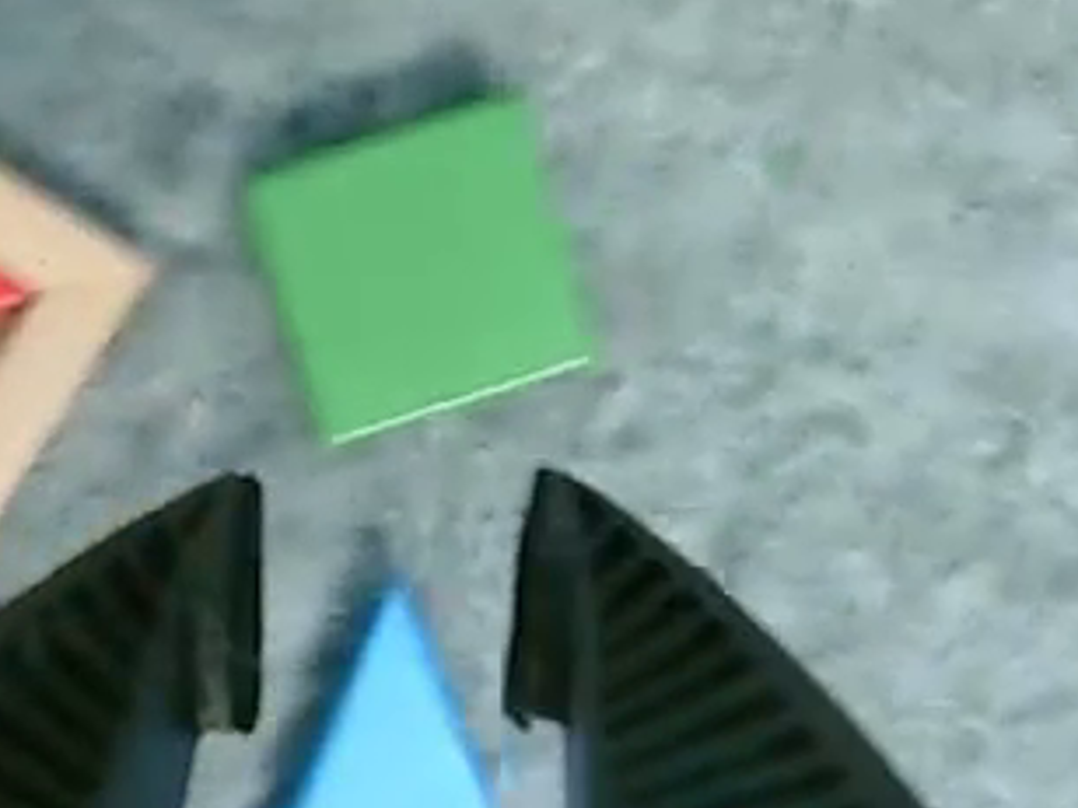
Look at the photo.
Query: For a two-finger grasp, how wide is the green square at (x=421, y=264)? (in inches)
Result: 1.5 in or so.
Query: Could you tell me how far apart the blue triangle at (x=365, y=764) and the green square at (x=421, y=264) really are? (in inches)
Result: That's roughly 2.5 in.
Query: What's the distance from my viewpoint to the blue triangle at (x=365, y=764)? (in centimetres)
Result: About 19.5 cm from the camera.
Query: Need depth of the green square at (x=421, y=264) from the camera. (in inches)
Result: About 7.6 in.
